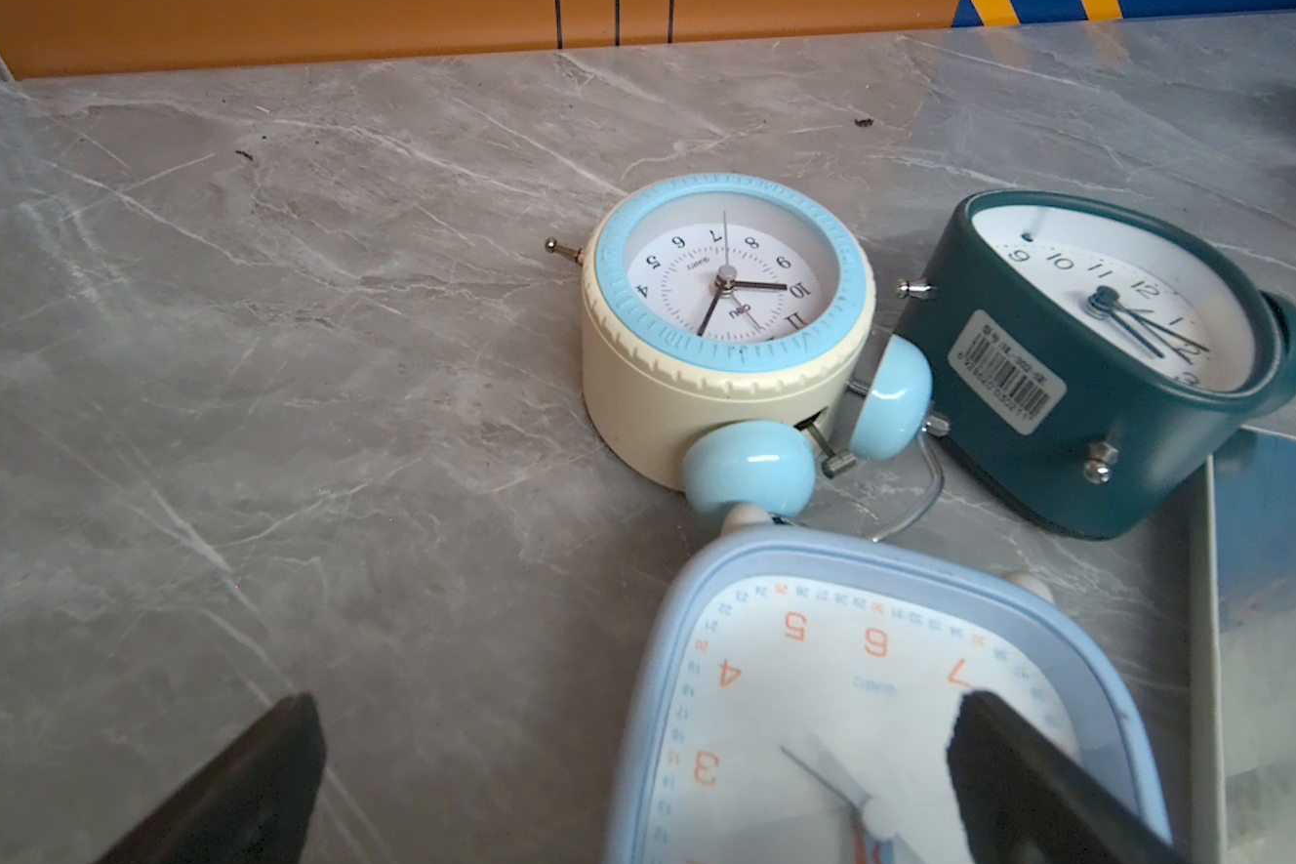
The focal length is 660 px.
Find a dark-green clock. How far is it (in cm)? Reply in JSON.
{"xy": [1082, 373], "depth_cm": 16.1}
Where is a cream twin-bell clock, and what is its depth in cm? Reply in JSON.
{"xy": [724, 332], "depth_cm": 17.6}
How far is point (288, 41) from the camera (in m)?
0.397
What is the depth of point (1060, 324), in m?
0.164
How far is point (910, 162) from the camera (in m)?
0.315
